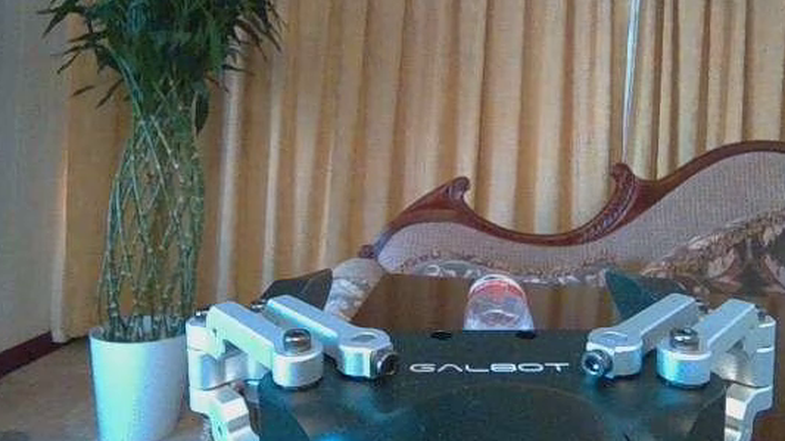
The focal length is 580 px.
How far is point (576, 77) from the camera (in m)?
2.54
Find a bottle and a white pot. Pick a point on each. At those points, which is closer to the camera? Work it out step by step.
Bottle: pixel (495, 307), depth ≈ 54.9 cm
White pot: pixel (139, 378), depth ≈ 181.9 cm
Comparison: 54.9 < 181.9
Closer to the camera: bottle
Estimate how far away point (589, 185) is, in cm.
251.6
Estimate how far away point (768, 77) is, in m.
2.54
